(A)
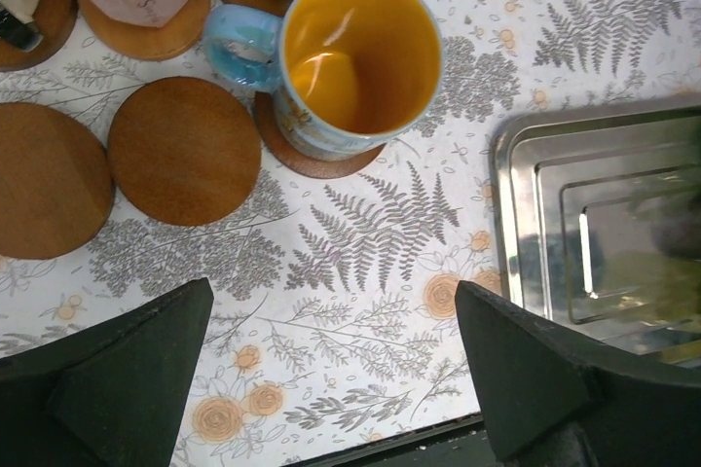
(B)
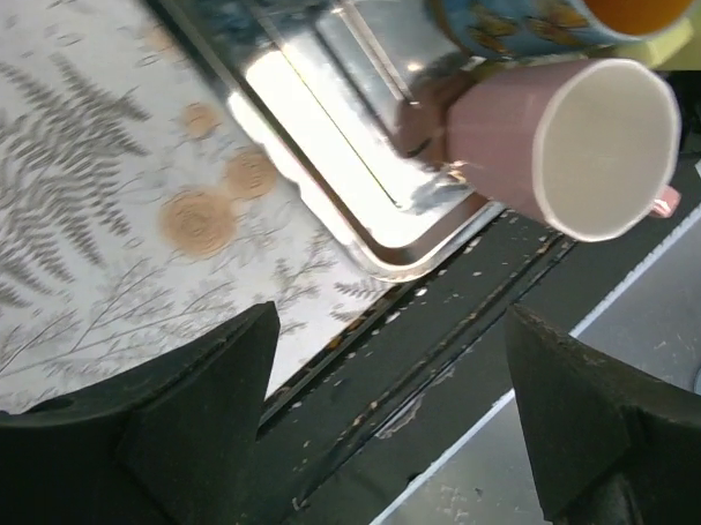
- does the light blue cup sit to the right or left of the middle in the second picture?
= right
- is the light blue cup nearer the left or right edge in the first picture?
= left
